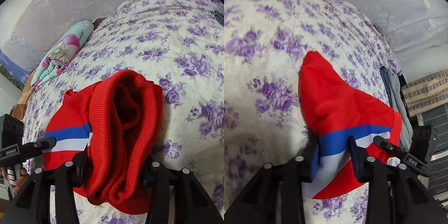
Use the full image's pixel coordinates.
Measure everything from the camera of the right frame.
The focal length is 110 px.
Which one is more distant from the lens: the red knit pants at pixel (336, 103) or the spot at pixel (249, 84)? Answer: The red knit pants at pixel (336, 103)
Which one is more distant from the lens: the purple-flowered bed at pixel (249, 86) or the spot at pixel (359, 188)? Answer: The spot at pixel (359, 188)
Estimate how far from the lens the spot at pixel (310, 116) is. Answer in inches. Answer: Approx. 4.8 in
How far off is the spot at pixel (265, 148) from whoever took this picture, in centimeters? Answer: Approx. 8.0 cm
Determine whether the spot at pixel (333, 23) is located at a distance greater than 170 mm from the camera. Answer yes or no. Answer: Yes
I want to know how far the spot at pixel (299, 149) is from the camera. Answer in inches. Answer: Approx. 4.4 in
